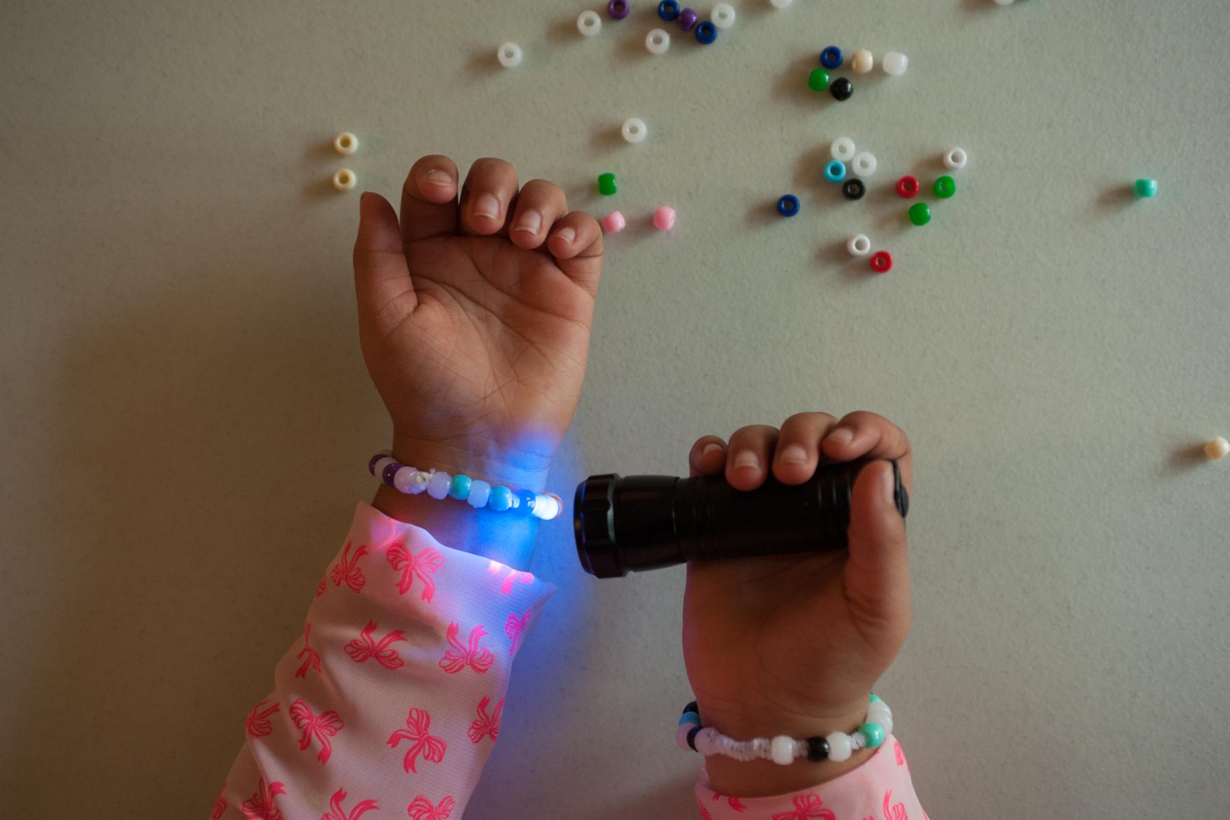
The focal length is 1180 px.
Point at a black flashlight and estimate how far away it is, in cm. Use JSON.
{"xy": [710, 518], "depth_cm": 33.4}
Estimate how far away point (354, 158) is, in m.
0.43
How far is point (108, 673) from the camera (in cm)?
41.4
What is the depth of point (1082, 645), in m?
0.40
